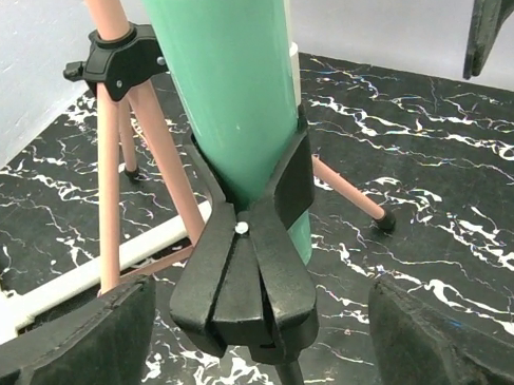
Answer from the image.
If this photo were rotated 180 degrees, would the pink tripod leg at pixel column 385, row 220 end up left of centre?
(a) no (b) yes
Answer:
(b)
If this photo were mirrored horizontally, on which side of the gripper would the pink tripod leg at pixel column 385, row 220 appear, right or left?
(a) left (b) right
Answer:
(a)
